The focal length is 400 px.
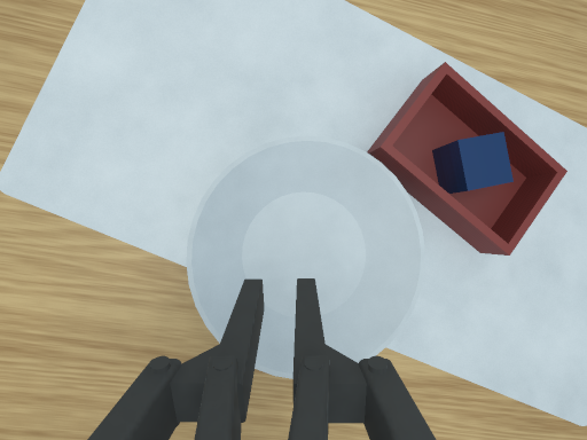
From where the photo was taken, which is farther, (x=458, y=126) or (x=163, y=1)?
(x=458, y=126)

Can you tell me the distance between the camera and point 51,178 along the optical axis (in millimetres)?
244

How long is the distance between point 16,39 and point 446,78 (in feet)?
0.875

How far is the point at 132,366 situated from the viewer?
249 millimetres

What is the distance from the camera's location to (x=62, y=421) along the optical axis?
0.794 feet

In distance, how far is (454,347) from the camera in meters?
0.282

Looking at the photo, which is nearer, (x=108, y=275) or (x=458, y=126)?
(x=108, y=275)

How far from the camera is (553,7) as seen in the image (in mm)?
302

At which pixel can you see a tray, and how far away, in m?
[452, 123], 0.283 m

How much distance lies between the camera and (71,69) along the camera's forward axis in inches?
9.73

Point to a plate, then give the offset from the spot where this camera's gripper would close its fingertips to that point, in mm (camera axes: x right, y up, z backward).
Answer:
(308, 234), offset (15, 16, -125)

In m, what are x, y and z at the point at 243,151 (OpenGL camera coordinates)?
(-0.033, 0.045, -0.262)

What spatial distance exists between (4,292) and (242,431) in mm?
169

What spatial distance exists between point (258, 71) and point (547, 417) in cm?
32.1

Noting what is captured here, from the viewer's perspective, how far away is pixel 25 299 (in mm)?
240

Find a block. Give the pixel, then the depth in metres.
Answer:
[472,163], 0.249 metres

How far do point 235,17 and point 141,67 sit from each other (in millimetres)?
69

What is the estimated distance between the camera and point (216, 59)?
0.857 feet

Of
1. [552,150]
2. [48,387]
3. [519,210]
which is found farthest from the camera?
[552,150]

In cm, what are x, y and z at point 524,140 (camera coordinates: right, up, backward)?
(15.0, 5.2, -26.0)
